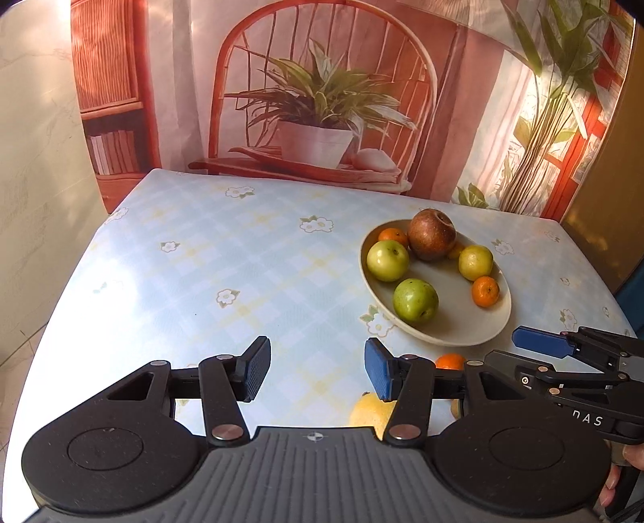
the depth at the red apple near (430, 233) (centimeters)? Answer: 33.1
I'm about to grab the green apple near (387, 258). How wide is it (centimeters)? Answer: 4.6
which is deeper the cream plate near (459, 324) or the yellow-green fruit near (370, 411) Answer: cream plate
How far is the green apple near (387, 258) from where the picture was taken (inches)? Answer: 12.1
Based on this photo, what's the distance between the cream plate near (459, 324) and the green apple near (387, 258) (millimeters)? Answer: 110
